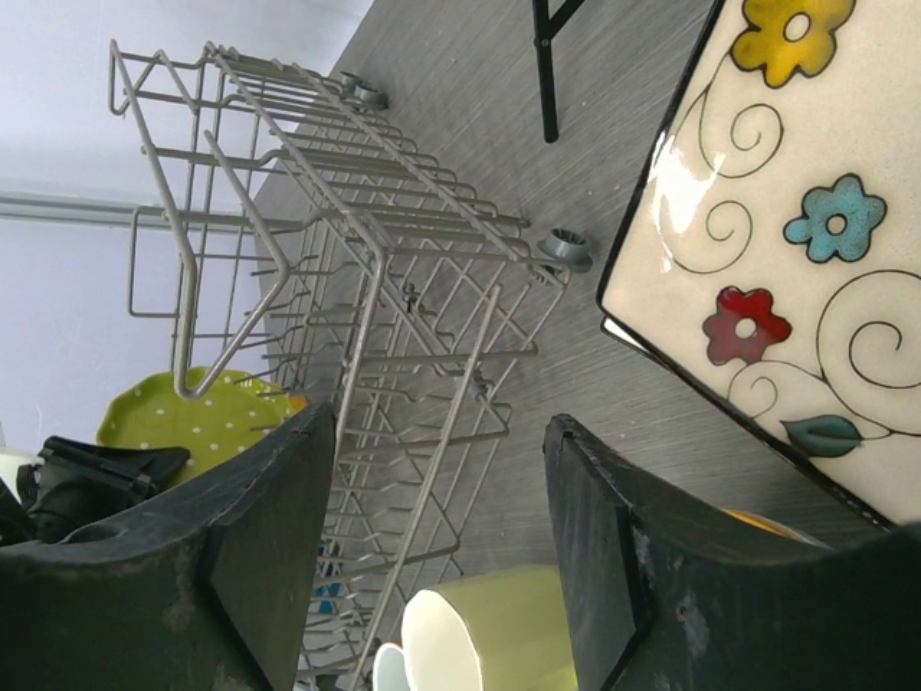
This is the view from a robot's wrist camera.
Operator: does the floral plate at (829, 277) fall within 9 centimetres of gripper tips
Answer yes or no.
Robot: no
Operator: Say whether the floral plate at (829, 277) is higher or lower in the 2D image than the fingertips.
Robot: higher
